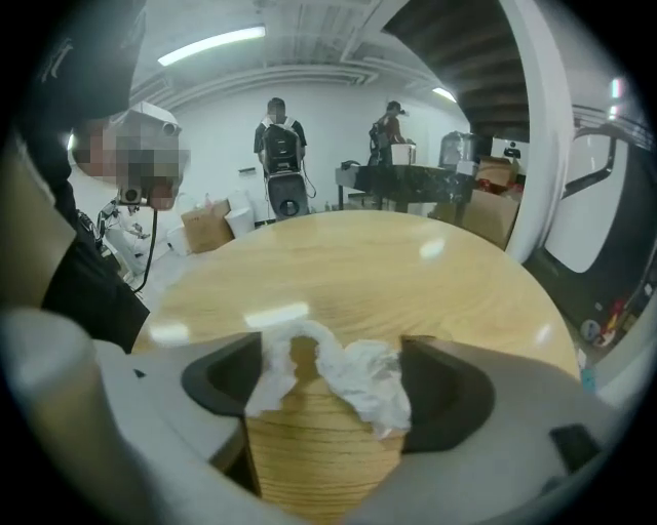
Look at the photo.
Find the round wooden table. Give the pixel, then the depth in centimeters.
(x=380, y=267), 19.8 cm
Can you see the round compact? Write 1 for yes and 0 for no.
0
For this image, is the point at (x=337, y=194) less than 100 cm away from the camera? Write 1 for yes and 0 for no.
0
